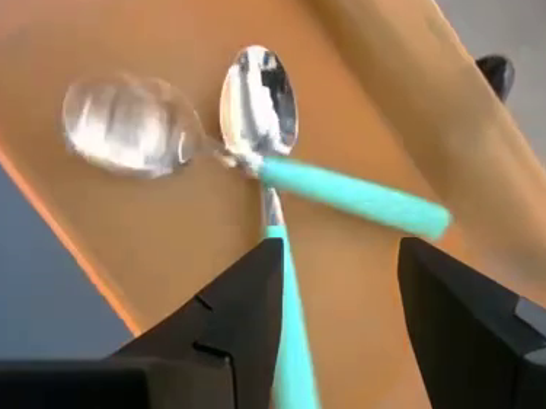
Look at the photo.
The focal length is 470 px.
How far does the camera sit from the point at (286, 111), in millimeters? Roughly 227 mm.
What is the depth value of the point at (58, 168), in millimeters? Roughly 195 mm.
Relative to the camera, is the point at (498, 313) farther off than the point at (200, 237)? No.
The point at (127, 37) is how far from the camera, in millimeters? Roughly 216 mm.
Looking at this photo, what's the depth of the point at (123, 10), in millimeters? Roughly 217 mm.
